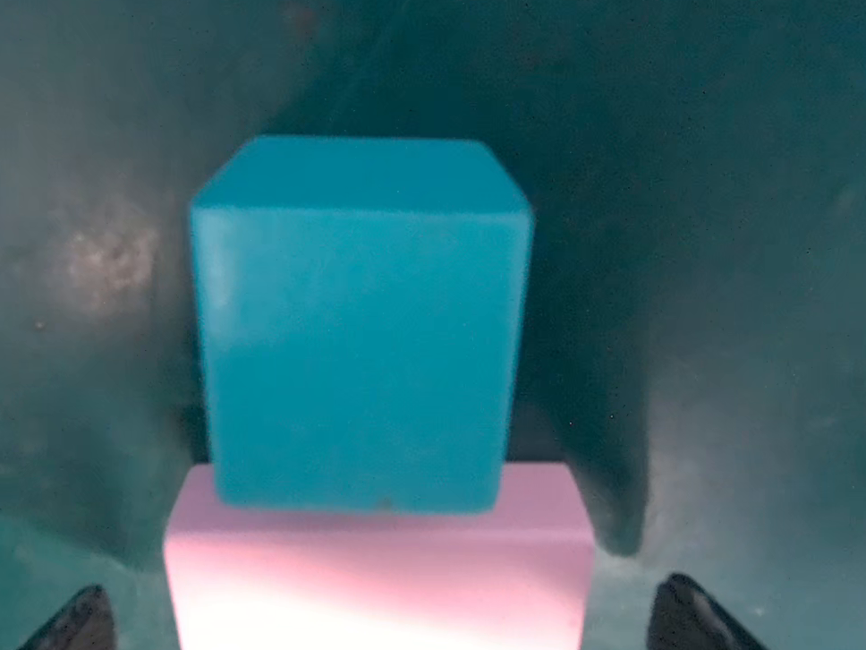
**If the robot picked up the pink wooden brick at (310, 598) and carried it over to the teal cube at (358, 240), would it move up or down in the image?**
Up.

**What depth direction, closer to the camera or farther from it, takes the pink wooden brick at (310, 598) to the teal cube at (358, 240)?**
Closer.

